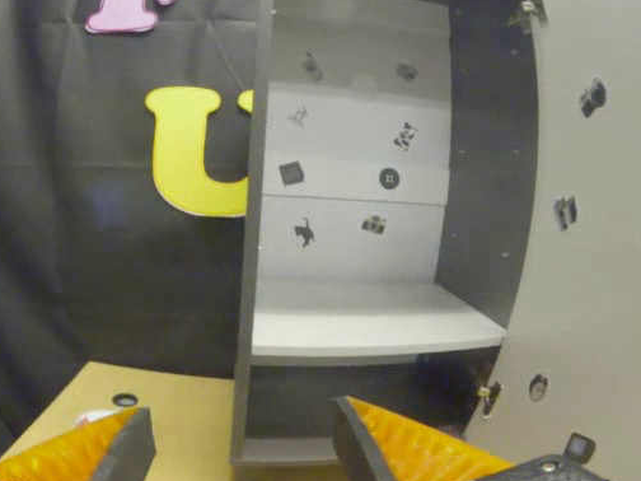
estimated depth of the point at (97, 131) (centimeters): 77.4
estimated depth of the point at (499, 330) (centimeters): 54.4
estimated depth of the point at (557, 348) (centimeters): 41.3
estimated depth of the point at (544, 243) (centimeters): 46.5
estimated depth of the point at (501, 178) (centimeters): 57.5
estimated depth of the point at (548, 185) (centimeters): 45.9
